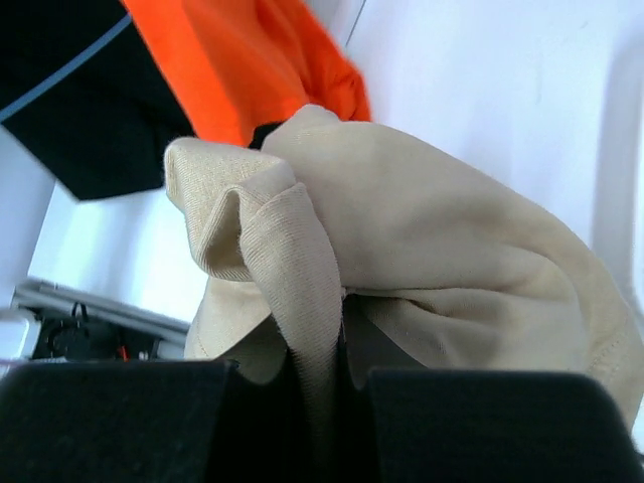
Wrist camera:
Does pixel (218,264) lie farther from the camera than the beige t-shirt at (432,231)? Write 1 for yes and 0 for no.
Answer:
0
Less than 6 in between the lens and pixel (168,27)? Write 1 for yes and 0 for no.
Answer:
0
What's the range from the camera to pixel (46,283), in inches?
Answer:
29.8 in
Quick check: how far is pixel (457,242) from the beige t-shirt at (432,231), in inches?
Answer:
0.4 in
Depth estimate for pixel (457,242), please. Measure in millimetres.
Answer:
150 mm
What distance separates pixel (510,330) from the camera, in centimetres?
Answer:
14.8 cm
